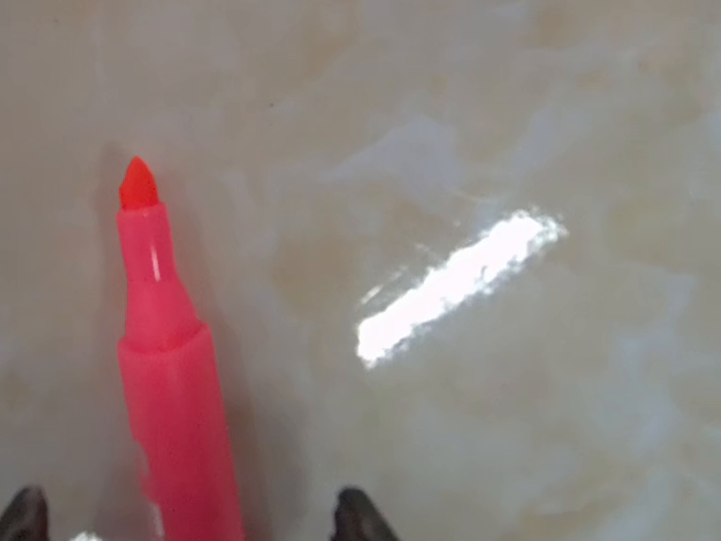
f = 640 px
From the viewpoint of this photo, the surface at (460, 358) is 117 mm away.
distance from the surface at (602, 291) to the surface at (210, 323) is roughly 64 mm
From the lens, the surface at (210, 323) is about 107 mm away.
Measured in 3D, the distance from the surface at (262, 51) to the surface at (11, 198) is 47 mm.
